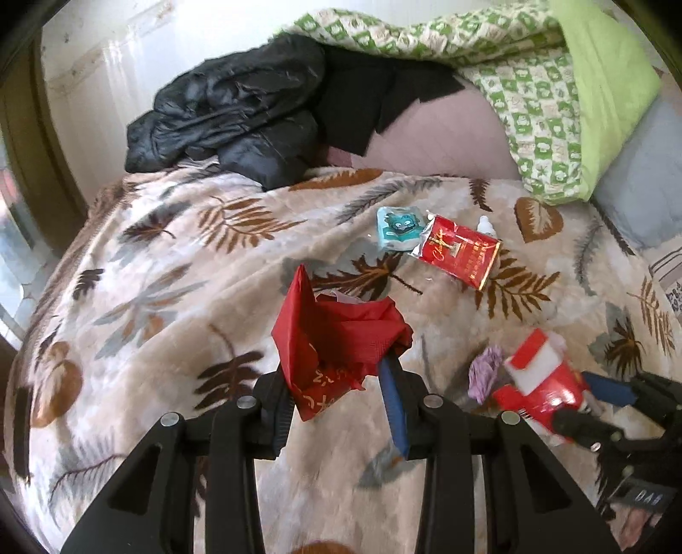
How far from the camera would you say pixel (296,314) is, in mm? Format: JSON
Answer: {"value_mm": 95}
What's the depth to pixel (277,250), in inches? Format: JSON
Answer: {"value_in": 11.7}
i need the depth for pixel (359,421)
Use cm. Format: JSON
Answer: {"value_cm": 17.1}
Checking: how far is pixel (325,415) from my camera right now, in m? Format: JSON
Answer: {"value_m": 0.174}
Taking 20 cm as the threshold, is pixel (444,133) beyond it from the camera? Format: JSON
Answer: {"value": true}
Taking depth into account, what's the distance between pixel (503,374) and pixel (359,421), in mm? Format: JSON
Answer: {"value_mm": 129}
